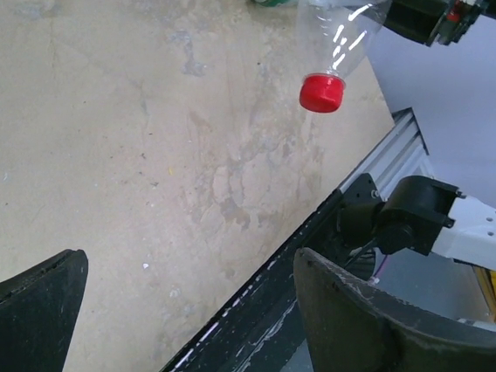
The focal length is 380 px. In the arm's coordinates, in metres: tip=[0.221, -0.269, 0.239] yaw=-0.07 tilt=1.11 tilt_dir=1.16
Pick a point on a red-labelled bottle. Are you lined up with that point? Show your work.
Red-labelled bottle: pixel (342, 11)
Where the gripper would land, going straight down: (56, 254)
Gap right in the picture ≈ 0.143 m
Gap up in the picture ≈ 0.176 m
Picture right, in the arm's axes = (cos(yaw), sin(yaw)) = (cos(-0.07), sin(-0.07)) = (0.998, -0.070)
Picture up, in the arm's axes = (-sin(yaw), cos(yaw)) = (0.070, 0.998)
Move = gap right × picture right + gap up × picture up = 0.143 × (0.998, -0.070) + 0.176 × (0.070, 0.998) = (0.155, 0.166) m
Target = tip + move = (0.221, -0.269) + (0.155, 0.166) = (0.376, -0.103) m
Distance to move = √(0.155² + 0.166²) = 0.227 m
Lined up (within 0.02 m)? 0.227 ≥ 0.02, so no
